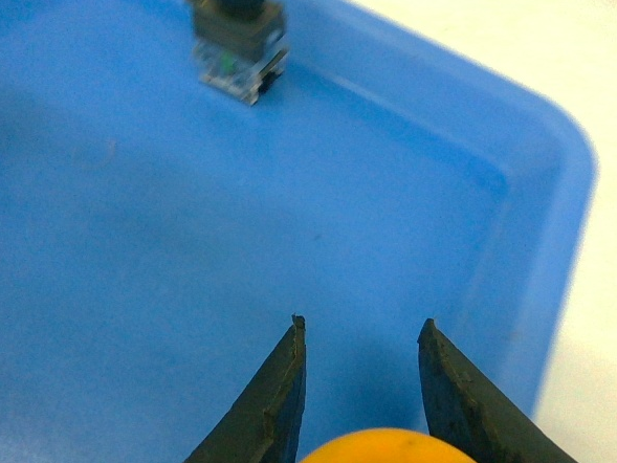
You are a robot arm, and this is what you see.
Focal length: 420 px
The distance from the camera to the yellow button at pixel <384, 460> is 6.2 cm.
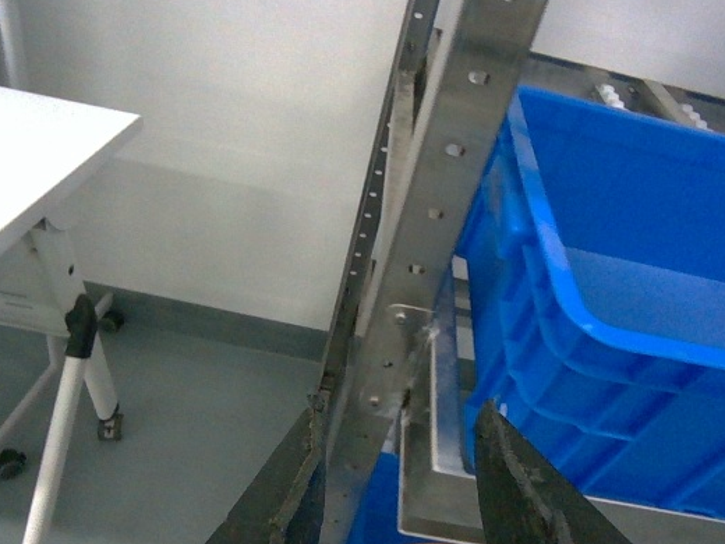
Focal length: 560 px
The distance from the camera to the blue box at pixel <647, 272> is 61.3 cm.
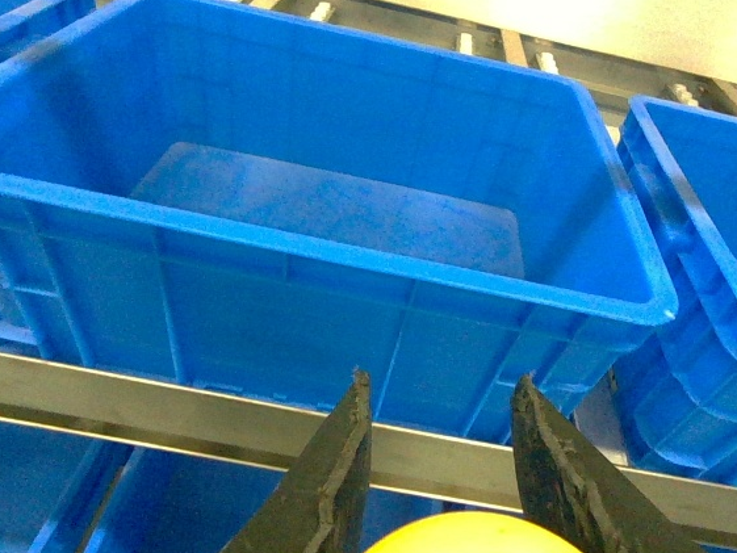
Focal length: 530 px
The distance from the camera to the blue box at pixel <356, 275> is 27.3 cm.
